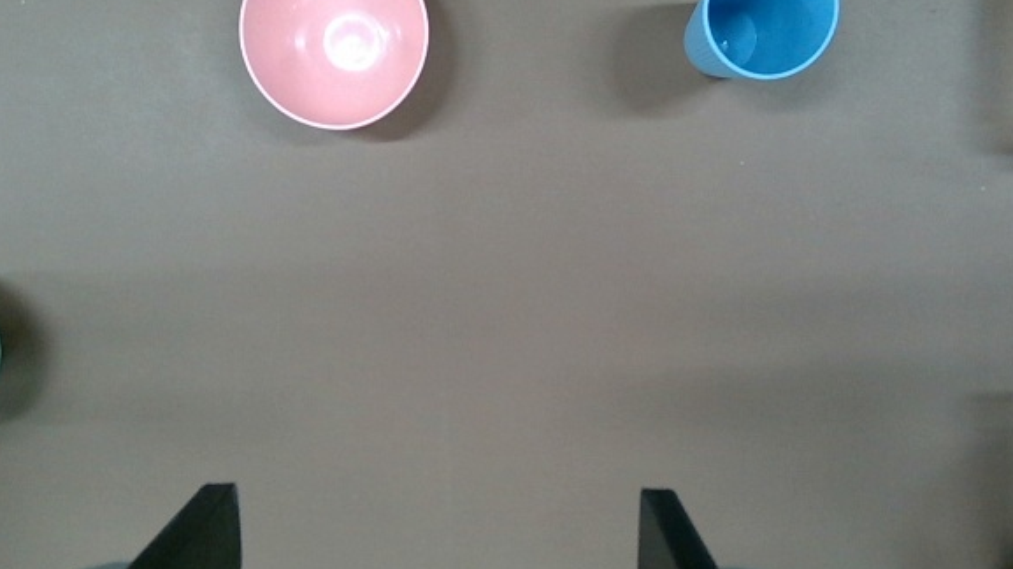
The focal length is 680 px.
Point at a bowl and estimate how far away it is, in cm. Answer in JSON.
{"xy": [332, 11], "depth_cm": 51.8}
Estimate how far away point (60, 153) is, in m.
0.556
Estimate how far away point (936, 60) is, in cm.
51.6
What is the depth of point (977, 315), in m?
0.541
